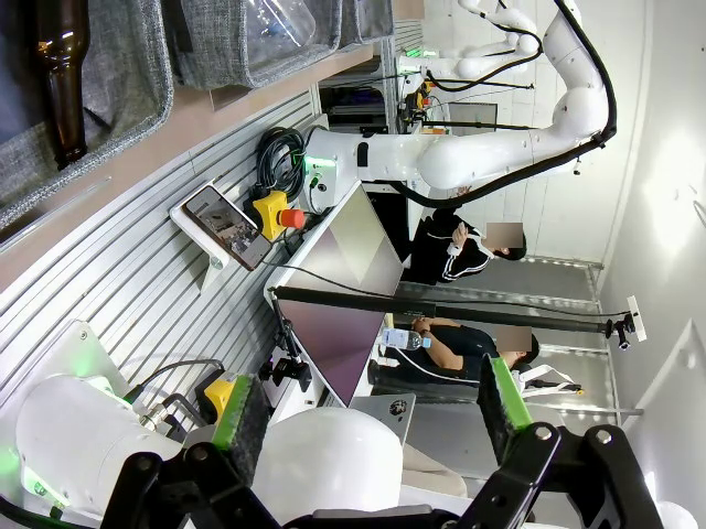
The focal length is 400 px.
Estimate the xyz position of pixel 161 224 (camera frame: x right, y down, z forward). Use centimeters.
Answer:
(-27.8, -6.8, 53.0)

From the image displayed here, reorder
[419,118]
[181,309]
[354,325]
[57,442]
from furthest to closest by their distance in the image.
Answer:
[419,118] > [354,325] > [181,309] > [57,442]

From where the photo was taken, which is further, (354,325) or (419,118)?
(419,118)

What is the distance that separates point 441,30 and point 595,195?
2.009 m

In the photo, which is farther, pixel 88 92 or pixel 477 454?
pixel 477 454

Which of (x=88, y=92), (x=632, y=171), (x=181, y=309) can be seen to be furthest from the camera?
(x=632, y=171)

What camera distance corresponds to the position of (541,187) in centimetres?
333.3

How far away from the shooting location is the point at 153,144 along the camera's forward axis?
13.37 inches

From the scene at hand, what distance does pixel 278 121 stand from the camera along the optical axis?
79.7 cm

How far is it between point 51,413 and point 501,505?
441 millimetres

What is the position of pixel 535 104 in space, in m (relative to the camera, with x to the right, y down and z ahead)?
(1.502, -1.381, 2.865)

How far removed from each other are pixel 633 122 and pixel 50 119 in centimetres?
371.4

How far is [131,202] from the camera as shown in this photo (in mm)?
472

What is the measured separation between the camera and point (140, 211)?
1.600ft

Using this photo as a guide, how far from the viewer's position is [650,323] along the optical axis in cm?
238.9

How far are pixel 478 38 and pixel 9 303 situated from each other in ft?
11.118

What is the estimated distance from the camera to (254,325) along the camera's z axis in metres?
0.783

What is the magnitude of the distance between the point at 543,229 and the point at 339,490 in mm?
3870

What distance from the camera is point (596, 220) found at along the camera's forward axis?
3.317 m

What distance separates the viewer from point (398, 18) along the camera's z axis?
5.314ft

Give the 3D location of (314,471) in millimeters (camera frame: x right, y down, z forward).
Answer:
(-26, 134, 244)

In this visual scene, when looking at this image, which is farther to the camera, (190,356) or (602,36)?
(602,36)

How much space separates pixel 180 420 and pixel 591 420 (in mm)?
3183
